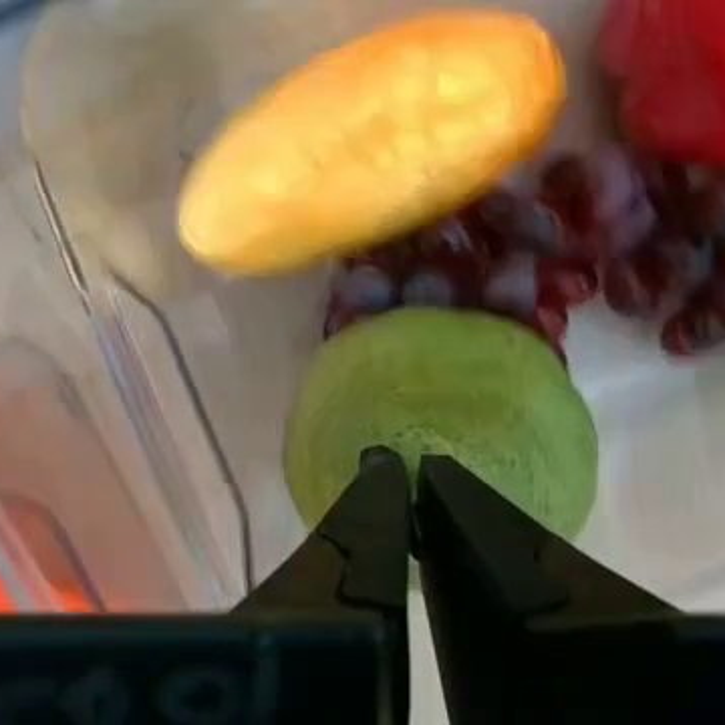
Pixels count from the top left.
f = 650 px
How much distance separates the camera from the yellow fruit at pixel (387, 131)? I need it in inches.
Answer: 6
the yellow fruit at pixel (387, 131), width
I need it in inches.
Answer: 2
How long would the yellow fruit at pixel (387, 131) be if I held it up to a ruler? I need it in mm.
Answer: 104
